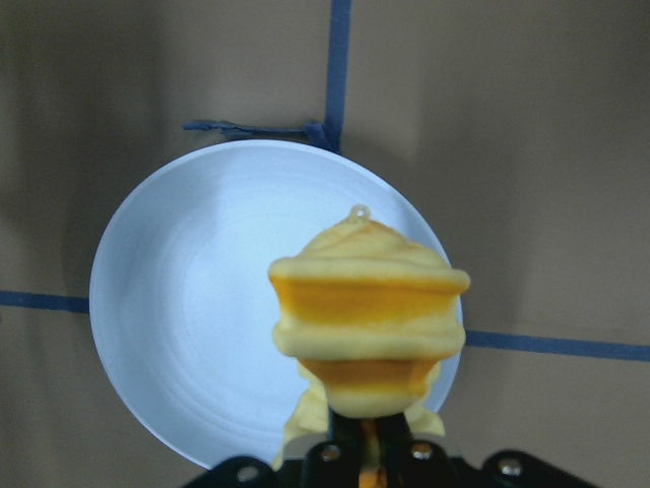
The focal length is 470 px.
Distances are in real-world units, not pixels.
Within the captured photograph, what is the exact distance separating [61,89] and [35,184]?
5.7 centimetres

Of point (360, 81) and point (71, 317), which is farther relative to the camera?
point (71, 317)

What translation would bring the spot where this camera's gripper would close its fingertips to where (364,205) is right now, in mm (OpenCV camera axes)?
(8, -78, 90)

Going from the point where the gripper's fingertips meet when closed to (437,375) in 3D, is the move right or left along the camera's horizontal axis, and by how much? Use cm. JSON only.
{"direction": "right", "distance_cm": 2.2}

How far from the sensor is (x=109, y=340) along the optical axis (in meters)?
0.266

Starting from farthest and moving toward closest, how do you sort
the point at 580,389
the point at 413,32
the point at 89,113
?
1. the point at 580,389
2. the point at 89,113
3. the point at 413,32

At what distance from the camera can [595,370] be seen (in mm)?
273

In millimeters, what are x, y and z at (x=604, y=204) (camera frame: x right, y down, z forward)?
(145, -21, 247)

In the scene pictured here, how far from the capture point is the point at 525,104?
9.31 inches

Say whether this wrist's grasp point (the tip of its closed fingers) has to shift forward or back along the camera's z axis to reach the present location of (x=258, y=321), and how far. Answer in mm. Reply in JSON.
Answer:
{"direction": "forward", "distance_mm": 119}

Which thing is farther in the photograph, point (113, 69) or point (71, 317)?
point (71, 317)

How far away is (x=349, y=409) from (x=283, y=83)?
0.571ft

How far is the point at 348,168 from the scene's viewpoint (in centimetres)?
22.9

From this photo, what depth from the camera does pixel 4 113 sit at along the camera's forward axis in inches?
10.22

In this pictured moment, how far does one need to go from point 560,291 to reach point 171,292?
221mm

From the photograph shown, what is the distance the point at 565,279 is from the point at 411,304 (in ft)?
0.546

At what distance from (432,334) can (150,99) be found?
0.654ft

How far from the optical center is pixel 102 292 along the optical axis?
0.258m

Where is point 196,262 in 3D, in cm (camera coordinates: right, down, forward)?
(-7.5, 1.1, 27.2)

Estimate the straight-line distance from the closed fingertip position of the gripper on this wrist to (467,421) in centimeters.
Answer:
15.7

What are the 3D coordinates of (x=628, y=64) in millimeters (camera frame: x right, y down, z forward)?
(146, -87, 228)

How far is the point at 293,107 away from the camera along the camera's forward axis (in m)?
0.247

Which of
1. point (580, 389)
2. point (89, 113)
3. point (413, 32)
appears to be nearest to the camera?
point (413, 32)

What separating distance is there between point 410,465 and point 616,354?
8.58 inches

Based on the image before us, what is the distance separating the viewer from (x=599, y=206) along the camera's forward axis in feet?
0.812

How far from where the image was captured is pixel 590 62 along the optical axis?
0.229 m

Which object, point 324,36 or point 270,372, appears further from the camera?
point 270,372
